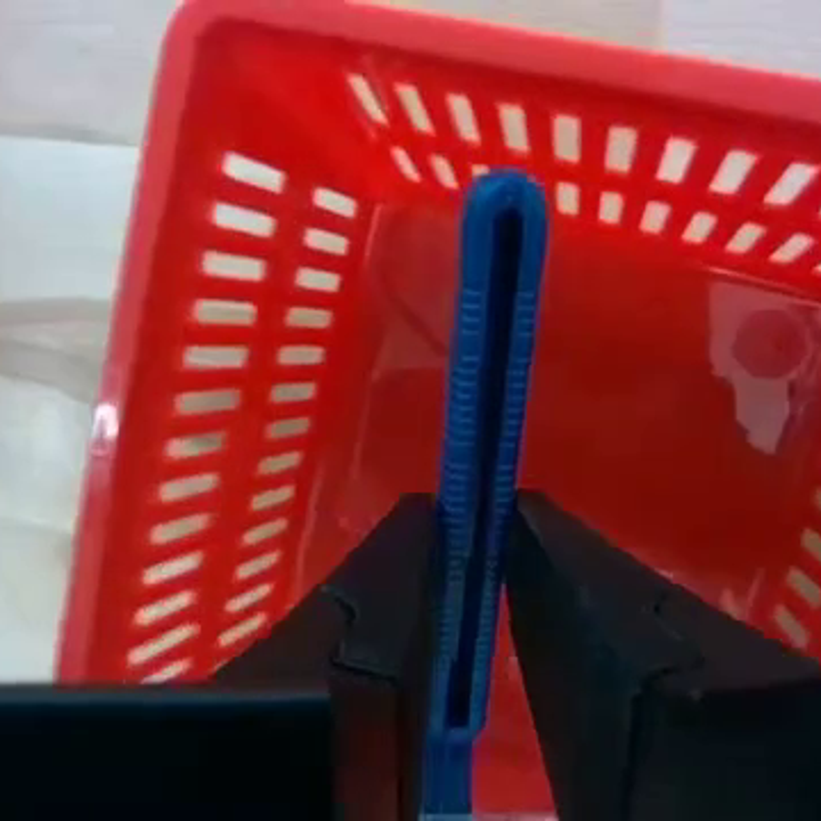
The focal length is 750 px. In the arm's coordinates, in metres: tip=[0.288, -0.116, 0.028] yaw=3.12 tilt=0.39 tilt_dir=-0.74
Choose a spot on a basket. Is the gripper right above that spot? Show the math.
Basket: at (261, 343)
Going straight down, the gripper lands at: (522, 488)
Gap right in the image ≈ -0.043 m
Gap up in the image ≈ 0.027 m
Image right, in the arm's axes = (cos(yaw), sin(yaw)) = (cos(3.12), sin(3.12)) = (-1.000, 0.022)
Image up, in the arm's axes = (-sin(yaw), cos(yaw)) = (-0.022, -1.000)
Move = gap right · image right + gap up · image up = -0.043 · (-1.000, 0.022) + 0.027 · (-0.022, -1.000) = (0.042, -0.028) m
Goal = tip + move = (0.288, -0.116) + (0.042, -0.028) = (0.330, -0.144) m
Length of the move = √(0.042² + (-0.028)²) = 0.050 m
Lined up (within 0.02 m)? 0.050 ≥ 0.02, so no
